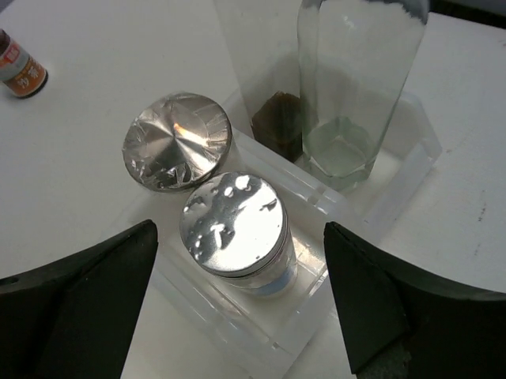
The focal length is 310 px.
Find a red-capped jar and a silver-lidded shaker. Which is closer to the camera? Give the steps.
Red-capped jar: at (21, 73), depth ≈ 43.3 cm
Silver-lidded shaker: at (234, 228), depth ≈ 16.1 cm
Compare the depths: 16.1 < 43.3
Closer to the camera: silver-lidded shaker
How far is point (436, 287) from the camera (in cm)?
7.2
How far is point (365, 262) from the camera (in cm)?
9.5
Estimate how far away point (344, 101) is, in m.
0.196
